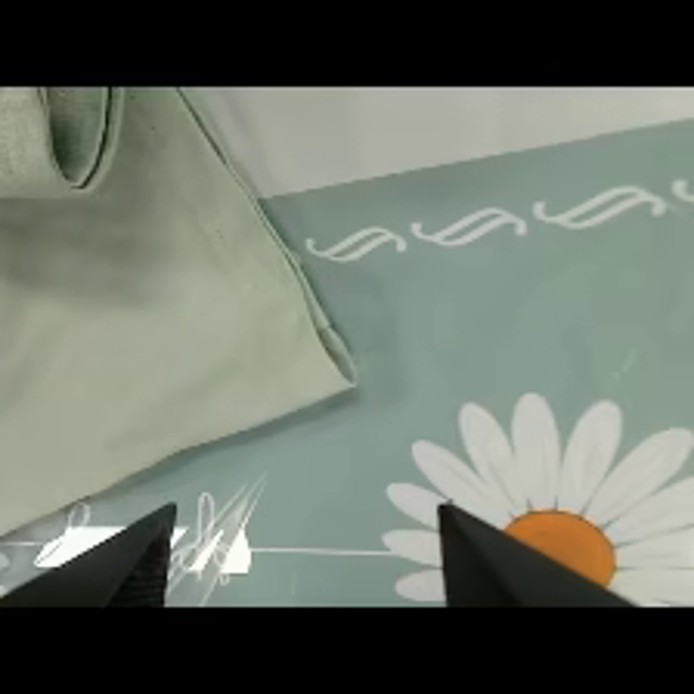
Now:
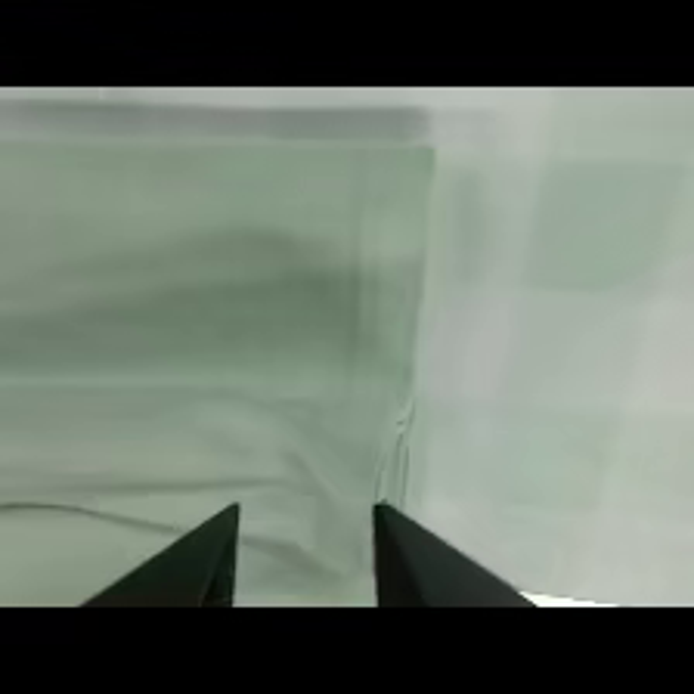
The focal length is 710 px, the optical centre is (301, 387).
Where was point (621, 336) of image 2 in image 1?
out of view
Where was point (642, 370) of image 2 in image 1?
out of view
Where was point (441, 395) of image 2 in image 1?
out of view
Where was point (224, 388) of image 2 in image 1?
out of view
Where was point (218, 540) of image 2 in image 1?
on the gripper
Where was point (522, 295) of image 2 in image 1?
out of view
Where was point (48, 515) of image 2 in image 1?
out of view
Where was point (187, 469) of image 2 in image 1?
out of view
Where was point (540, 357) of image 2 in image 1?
out of view
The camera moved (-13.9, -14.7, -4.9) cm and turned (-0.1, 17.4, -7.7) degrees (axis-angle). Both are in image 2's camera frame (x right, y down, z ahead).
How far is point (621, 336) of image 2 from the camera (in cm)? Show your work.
Match in image 1: out of view, so can't triangulate
Depth ≈ 21.9 cm
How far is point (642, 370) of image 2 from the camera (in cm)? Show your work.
Match in image 1: out of view, so can't triangulate
Depth ≈ 22.3 cm
